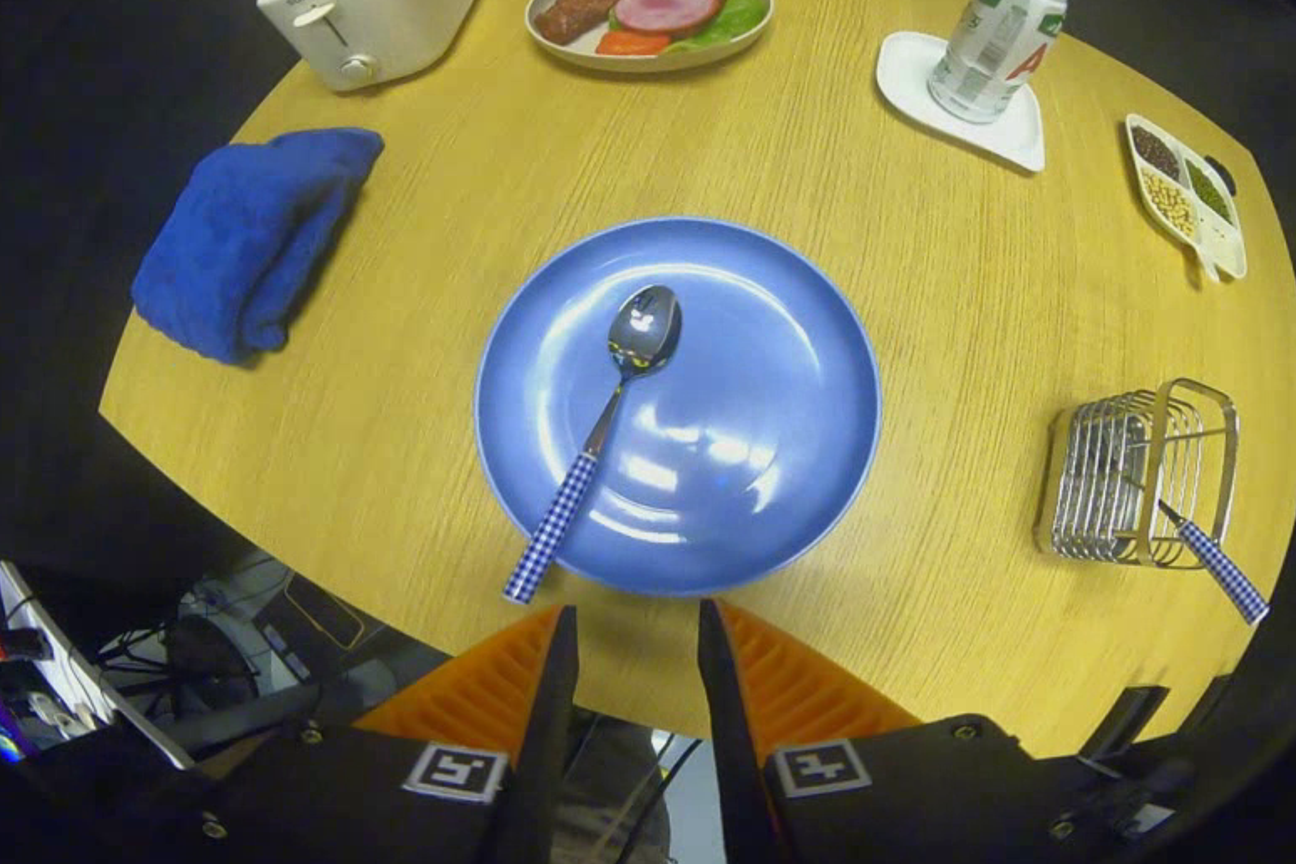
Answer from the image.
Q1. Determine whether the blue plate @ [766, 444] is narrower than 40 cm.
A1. yes

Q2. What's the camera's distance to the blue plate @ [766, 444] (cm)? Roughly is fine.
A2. From the lens, the blue plate @ [766, 444] is about 27 cm away.

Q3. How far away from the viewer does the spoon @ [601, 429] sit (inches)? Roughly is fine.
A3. The spoon @ [601, 429] lies at roughly 11 in from the camera.

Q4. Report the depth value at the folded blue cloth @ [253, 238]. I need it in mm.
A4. The z-distance from the camera to the folded blue cloth @ [253, 238] is 270 mm.

